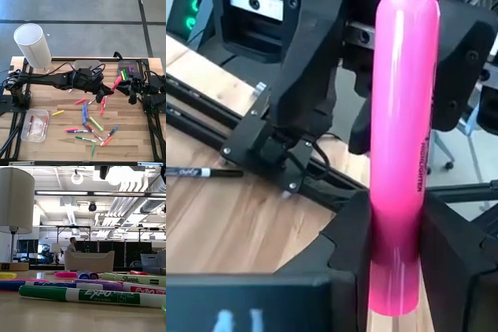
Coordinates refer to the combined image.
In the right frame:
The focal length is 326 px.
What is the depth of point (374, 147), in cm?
9.7
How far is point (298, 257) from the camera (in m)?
0.064
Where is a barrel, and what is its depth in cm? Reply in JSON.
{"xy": [399, 142], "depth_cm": 9.4}
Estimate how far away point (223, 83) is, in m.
0.570
